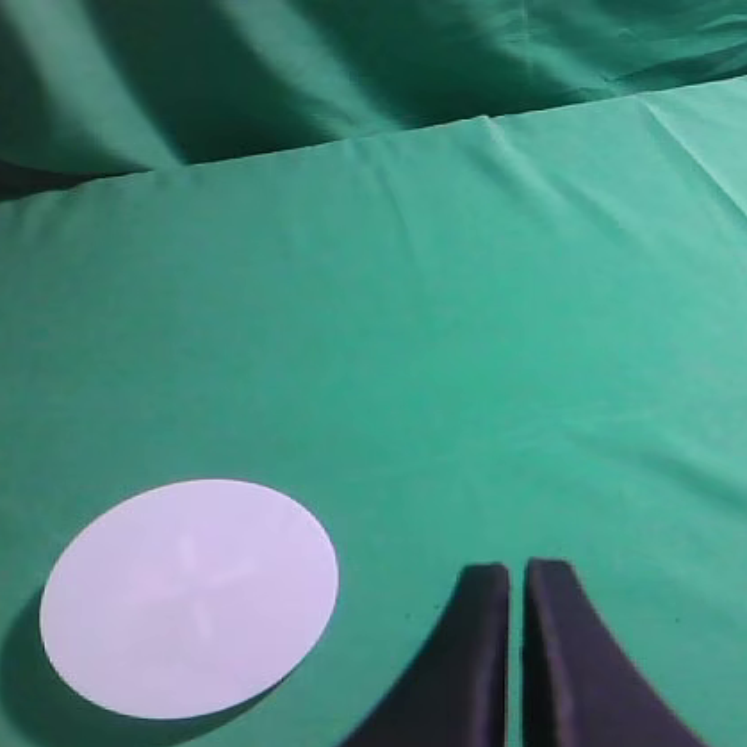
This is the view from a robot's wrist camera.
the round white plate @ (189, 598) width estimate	0.118 meters
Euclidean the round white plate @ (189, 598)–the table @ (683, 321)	0.301 meters
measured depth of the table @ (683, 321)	0.507 meters
